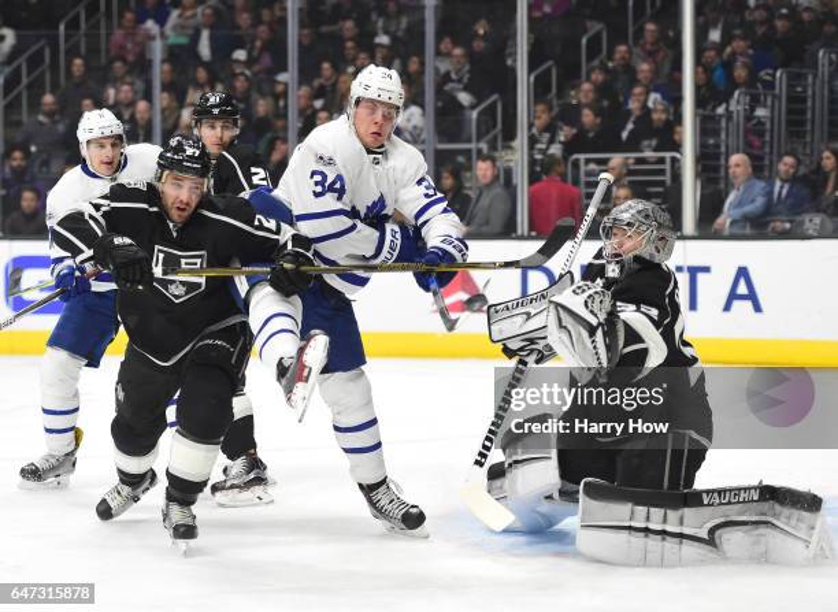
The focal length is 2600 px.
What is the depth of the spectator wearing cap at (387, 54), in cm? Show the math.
Edges: (386, 34), (386, 67)
Real span ~ 19.2 cm
Span in pixels = 67 - 34 = 33 px
Distance = focal length * real span / span in pixels = 2600 * 19.2 / 33 = 1512.7 cm
